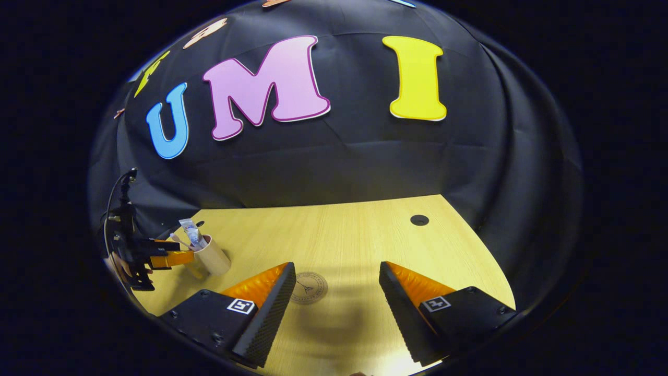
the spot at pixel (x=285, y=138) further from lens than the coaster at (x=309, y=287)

yes

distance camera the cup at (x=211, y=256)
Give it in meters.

0.279 meters

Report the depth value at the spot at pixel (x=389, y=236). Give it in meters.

0.389 meters

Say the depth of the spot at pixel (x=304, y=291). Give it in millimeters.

268 millimeters

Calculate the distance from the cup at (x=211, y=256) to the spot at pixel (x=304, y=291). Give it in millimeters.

226 millimeters

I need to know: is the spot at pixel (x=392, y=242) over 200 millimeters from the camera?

yes

